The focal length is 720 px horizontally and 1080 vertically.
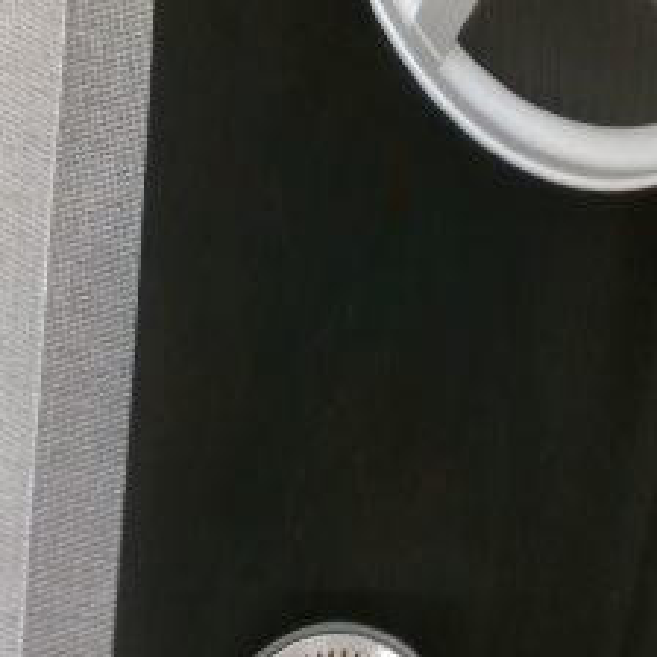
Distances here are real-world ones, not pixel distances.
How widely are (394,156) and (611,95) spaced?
0.113 meters

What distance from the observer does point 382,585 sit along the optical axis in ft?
1.181

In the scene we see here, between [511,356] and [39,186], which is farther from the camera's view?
[511,356]

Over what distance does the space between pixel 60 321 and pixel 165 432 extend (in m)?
0.061

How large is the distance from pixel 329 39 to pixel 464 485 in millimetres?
166

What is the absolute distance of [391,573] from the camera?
361mm

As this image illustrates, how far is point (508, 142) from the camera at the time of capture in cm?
36.2

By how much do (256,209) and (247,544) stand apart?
0.110 metres

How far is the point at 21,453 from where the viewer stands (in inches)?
13.52

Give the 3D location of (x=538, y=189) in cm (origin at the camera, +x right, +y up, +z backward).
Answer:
(10.4, 4.9, -37.6)

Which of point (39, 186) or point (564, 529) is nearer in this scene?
point (39, 186)

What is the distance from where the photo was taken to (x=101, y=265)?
350 millimetres

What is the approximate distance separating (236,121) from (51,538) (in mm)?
160

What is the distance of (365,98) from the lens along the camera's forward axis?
14.48 inches

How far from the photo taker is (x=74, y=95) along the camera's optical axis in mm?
352

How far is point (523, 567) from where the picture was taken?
14.52 inches

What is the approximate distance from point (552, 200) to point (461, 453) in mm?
100

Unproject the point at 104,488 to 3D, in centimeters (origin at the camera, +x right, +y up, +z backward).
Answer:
(-11.2, -5.1, -34.7)

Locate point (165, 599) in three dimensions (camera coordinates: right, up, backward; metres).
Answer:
(-0.083, -0.087, -0.348)

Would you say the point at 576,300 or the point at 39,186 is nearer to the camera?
the point at 39,186

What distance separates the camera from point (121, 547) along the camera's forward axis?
13.65 inches
